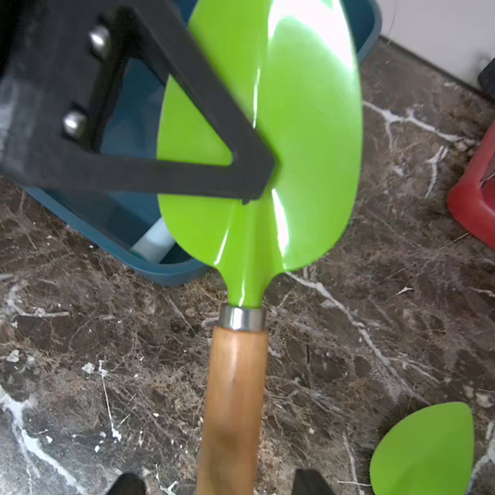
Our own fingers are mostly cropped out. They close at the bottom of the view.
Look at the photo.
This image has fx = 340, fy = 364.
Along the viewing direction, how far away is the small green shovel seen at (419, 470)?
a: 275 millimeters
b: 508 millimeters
a
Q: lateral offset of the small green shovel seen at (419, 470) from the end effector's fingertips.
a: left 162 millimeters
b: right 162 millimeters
b
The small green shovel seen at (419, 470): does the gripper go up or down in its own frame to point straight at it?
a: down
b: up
a
